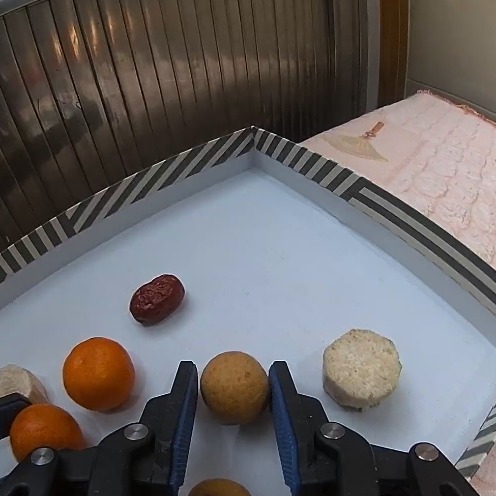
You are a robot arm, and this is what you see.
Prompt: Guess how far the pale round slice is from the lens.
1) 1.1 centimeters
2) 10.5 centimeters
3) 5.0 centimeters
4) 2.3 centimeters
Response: 2)

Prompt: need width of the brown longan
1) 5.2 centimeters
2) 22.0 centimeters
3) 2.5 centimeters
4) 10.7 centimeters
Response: 3)

